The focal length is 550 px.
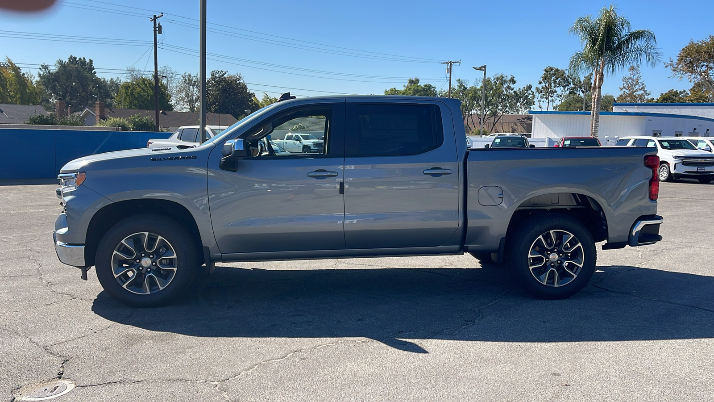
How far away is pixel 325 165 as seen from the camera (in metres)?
5.43

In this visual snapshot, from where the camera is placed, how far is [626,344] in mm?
4488

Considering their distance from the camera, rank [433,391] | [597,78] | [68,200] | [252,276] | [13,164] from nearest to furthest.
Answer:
[433,391], [68,200], [252,276], [13,164], [597,78]

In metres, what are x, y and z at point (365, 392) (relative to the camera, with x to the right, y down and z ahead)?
(0.06, 1.28, 3.65)

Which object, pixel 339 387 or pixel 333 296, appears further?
pixel 333 296

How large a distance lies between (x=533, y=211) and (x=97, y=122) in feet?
211

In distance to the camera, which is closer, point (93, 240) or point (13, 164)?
point (93, 240)

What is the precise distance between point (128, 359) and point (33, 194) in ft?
44.5

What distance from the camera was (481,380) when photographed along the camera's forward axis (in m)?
3.84

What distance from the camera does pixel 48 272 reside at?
682 cm

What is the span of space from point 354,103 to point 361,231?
1.33 meters

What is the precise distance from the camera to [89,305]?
5531 millimetres

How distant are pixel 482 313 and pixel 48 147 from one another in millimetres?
20578

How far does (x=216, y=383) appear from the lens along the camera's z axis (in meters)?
3.79

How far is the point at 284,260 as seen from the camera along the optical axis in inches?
215

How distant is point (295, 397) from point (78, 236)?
295 cm

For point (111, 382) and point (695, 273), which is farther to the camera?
point (695, 273)

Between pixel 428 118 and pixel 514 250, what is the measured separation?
165cm

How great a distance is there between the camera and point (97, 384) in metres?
3.76

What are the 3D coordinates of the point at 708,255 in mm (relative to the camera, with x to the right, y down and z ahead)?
(5119, 795, 7941)

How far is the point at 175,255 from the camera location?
534 cm

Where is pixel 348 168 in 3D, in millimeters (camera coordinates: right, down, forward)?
(-86, -322, 5426)

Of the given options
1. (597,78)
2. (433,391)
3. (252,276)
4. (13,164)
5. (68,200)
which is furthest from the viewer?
(597,78)
